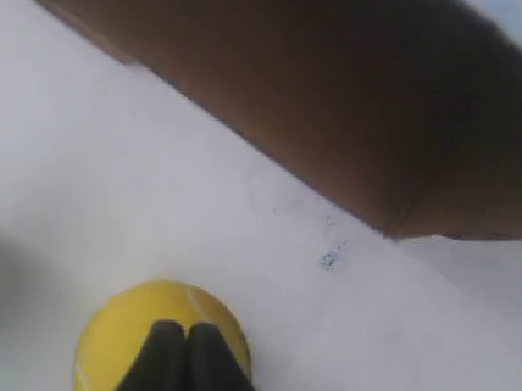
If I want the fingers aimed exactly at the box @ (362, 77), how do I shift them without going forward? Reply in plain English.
It needs 7.5cm right and 3.6cm up.
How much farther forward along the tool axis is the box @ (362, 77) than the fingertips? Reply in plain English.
About 15.0cm, forward only.
